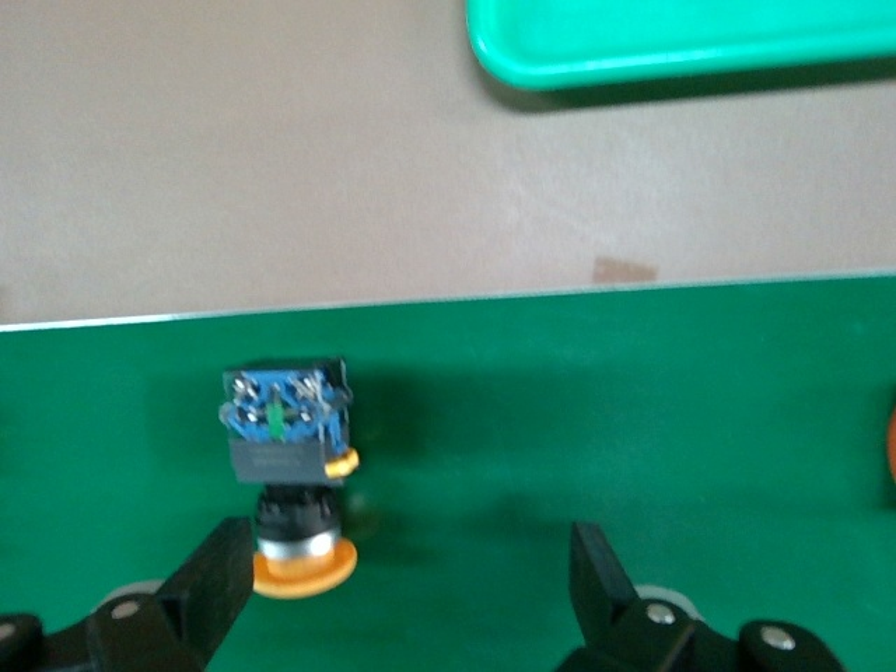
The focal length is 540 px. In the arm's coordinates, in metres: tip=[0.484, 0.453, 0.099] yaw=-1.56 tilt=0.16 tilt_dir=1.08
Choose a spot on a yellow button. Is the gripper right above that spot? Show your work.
Yellow button: at (296, 483)
Going straight down, the gripper lands at: (434, 496)
Error right in the picture ≈ -0.046 m
Error up in the picture ≈ 0.008 m
Picture right, in the arm's axes = (cos(yaw), sin(yaw)) = (cos(-1.56), sin(-1.56)) = (0.011, -1.000)
Picture up, in the arm's axes = (-sin(yaw), cos(yaw)) = (1.000, 0.011)
Move = error right × picture right + error up × picture up = -0.046 × (0.011, -1.000) + 0.008 × (1.000, 0.011) = (0.007, 0.046) m
Target = tip + move = (0.484, 0.453) + (0.007, 0.046) = (0.491, 0.499) m
Distance to move = √(0.007² + 0.046²) = 0.047 m
Lined up (within 0.02 m)? 0.047 ≥ 0.02, so no
